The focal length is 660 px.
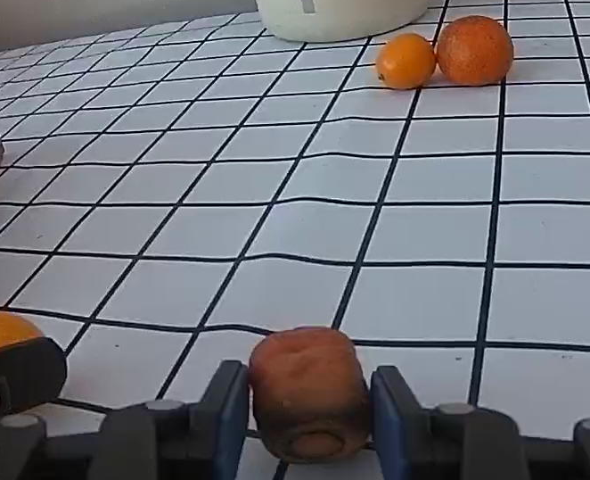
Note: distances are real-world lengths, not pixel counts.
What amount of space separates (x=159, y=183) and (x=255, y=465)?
0.609ft

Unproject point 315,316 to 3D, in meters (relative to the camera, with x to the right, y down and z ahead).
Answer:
(0.007, 0.025, 0.222)

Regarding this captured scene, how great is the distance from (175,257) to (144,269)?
0.014 m

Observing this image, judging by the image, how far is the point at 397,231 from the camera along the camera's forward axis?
0.253m

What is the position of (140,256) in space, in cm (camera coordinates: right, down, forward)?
(-6.5, 0.7, 27.5)

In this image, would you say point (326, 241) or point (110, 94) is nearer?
point (326, 241)

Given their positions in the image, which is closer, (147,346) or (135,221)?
(147,346)

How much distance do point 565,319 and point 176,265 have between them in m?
0.149

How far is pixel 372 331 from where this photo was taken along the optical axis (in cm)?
21.0

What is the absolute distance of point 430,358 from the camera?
0.195 m

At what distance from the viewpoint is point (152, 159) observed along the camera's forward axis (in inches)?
13.90

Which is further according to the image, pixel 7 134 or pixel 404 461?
pixel 7 134

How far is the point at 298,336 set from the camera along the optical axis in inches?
5.66

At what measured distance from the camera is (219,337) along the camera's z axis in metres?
0.222

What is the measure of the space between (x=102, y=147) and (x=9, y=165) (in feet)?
0.218

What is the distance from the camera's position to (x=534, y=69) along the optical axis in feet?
1.168

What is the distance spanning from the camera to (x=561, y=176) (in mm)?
261

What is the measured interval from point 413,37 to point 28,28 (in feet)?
1.709

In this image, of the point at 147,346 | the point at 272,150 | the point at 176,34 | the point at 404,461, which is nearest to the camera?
the point at 404,461

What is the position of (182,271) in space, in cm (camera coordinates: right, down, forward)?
(-4.4, 1.3, 26.0)

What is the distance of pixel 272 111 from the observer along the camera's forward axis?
37.3 centimetres

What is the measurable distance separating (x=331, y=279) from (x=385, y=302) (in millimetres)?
24

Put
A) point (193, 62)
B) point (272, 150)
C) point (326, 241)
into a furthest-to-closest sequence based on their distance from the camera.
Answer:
point (193, 62)
point (272, 150)
point (326, 241)
